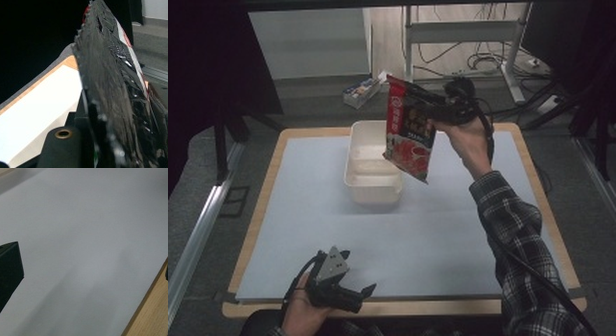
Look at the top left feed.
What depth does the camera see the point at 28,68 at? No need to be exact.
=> Roughly 80cm
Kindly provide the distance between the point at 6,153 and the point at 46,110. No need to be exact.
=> Roughly 12cm
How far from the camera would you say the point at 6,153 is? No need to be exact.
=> Roughly 44cm
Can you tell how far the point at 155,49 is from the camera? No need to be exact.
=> Roughly 155cm
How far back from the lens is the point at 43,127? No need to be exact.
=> Roughly 46cm
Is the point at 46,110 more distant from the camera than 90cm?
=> No
